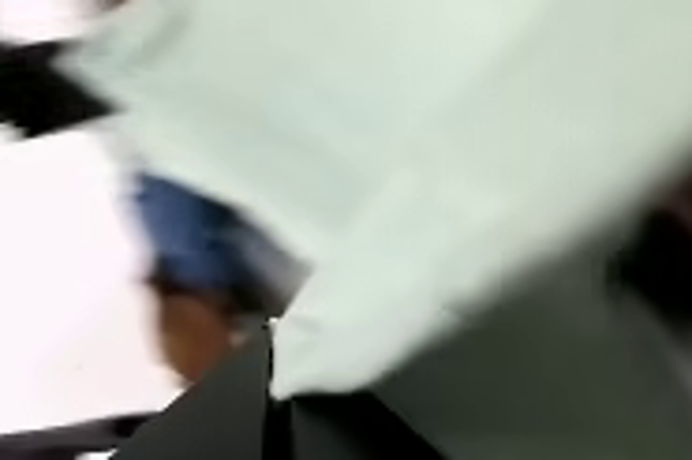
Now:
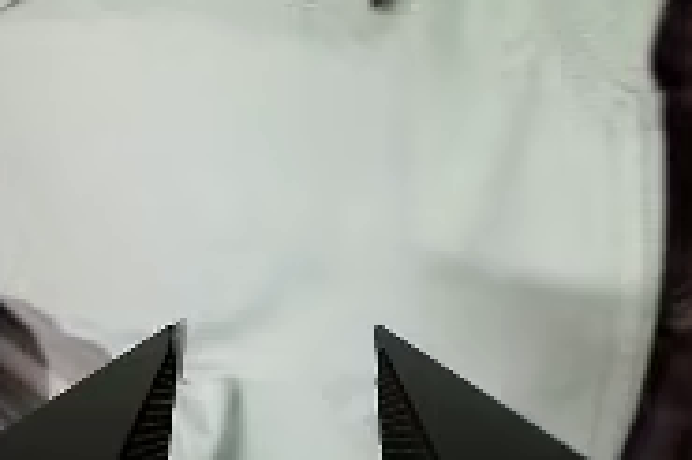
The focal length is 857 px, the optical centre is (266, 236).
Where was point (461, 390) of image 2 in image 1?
on the gripper
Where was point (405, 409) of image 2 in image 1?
on the gripper
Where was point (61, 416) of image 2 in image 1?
on the gripper
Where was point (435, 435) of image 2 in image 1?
on the gripper
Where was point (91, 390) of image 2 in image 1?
on the gripper
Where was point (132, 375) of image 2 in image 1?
on the gripper
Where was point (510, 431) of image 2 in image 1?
on the gripper
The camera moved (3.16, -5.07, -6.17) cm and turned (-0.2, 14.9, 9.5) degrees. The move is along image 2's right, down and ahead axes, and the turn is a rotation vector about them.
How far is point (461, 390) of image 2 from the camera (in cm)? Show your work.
Same point in image 1: it moves with the camera, so can't triangulate
Depth ≈ 13.5 cm
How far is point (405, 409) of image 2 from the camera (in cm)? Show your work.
Same point in image 1: it moves with the camera, so can't triangulate
Depth ≈ 13.9 cm
